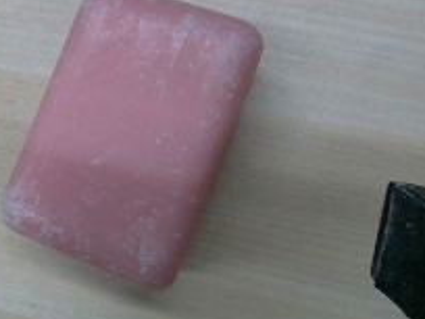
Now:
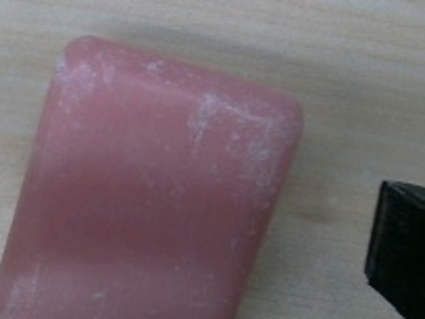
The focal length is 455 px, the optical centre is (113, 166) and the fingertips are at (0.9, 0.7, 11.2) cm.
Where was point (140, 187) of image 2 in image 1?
[134, 79]
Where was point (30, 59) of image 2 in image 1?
[66, 21]
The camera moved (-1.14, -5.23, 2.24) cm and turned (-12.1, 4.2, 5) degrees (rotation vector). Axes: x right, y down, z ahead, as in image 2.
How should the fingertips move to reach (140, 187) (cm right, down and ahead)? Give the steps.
Same point in image 1: (134, 79)
Lens distortion: small
With the camera's turn undone = (134, 79) rotated by (12.1, -4.2, -5) degrees = (88, -26)
Parallax in y = -26 − 187 = -213 px
Pixels from centre = -26 − 166 = -192 px
Depth = (focal length × move down − pixels from centre × move ahead) / parallax = (455 × (-5.23) − (-192) × 2.24) / (-213) = (-2379.65 − (-430.08)) / (-213) = -1949.57 / (-213) = 9.2 cm
Right of the camera = (x − centre x) × depth / focal length = (140 − 113) × 9.2 / 455 = 0.5 cm
Down from the camera = (y − centre y) × depth / focal length = (187 − 166) × 9.2 / 455 = 0.4 cm
Offset = (right, down, depth) − fingertips = (0.5, 0.4, 9.2) − (0.9, 0.7, 11.2) = (-0.4, -0.3, -2.0) cm
If I closed now, would that point be between the fingertips? yes
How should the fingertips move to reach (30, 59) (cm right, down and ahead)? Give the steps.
Same point in image 1: (66, 21)
Lens distortion: small
With the camera's turn undone = (66, 21) rotated by (12.1, -4.2, -5) degrees = (7, -90)
Parallax in y = -90 − 59 = -149 px
Pixels from centre = -90 − 166 = -256 px
Depth = (focal length × move down − pixels from centre × move ahead) / parallax = (455 × (-5.23) − (-256) × 2.24) / (-149) = (-2379.65 − (-573.44)) / (-149) = -1806.21 / (-149) = 12.1 cm
Right of the camera = (x − centre x) × depth / focal length = (30 − 113) × 12.1 / 455 = -2.2 cm
Down from the camera = (y − centre y) × depth / focal length = (59 − 166) × 12.1 / 455 = -2.8 cm
Offset = (right, down, depth) − fingertips = (-2.2, -2.8, 12.1) − (0.9, 0.7, 11.2) = (-3.1, -3.5, 0.9) cm
If I closed now, would that point be between the fingertips? no
